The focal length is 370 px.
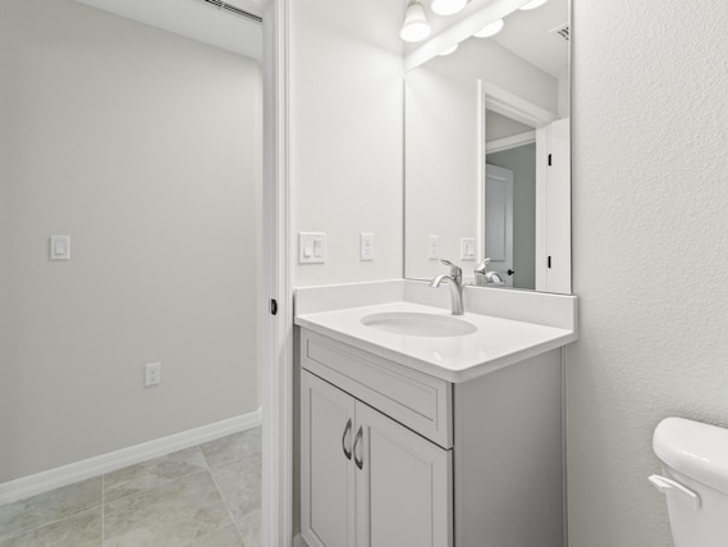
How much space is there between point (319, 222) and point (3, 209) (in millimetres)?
1426

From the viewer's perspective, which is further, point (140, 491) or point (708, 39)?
point (140, 491)

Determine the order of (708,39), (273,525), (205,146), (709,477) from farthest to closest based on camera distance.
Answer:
1. (205,146)
2. (273,525)
3. (708,39)
4. (709,477)

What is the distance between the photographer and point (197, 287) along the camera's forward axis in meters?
2.11

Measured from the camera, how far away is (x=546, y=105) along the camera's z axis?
45.9 inches

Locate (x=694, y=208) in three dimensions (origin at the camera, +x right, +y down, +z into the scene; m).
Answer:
(0.76, -0.15, 0.88)

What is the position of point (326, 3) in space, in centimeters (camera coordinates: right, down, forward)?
(-14, -103, 140)

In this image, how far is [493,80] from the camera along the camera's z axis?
1.36 metres

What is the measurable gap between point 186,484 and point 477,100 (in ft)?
6.94

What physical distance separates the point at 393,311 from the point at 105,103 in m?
1.77

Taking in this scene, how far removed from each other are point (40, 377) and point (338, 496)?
60.8 inches

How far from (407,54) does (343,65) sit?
1.23ft

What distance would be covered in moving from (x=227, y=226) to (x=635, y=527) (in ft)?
7.14

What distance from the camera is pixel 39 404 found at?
5.49ft

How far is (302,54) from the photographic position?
4.39 ft

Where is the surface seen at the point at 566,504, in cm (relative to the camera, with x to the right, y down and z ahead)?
(60, 69, 112)

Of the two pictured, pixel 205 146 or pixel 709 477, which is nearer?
pixel 709 477

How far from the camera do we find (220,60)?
215cm

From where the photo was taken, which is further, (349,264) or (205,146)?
(205,146)

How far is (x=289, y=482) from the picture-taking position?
4.28 feet

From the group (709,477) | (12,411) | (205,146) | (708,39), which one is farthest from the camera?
(205,146)

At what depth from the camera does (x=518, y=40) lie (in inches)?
49.1

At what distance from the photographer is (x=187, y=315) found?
6.85 feet
